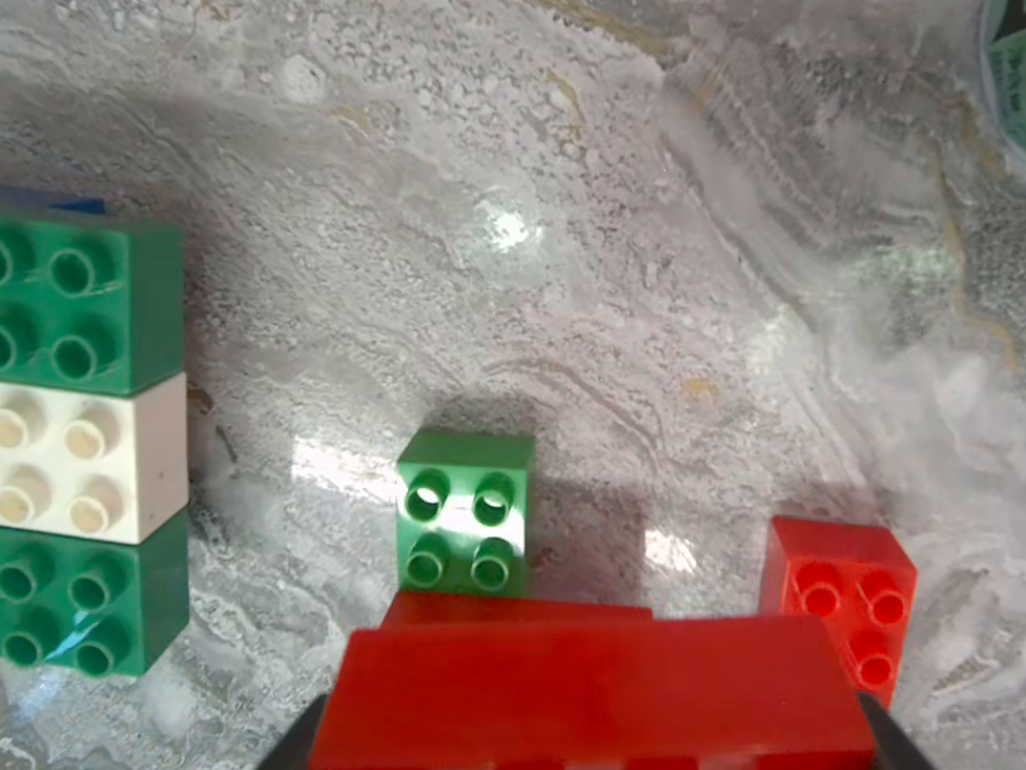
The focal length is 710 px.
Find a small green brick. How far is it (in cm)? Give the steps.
Location: (462, 518)
Edges: (398, 509), (526, 515)
Size in pixels = sqrt((526 - 398)^2 + (515 - 509)^2) = 128 px
Actual size: about 3.1 cm
Distance from the camera = focal length * actual size / size in pixels = 710 * 3.1 / 128 = 17.2 cm
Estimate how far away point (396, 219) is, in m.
0.17
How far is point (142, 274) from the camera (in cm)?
14.5
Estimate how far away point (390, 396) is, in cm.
18.6
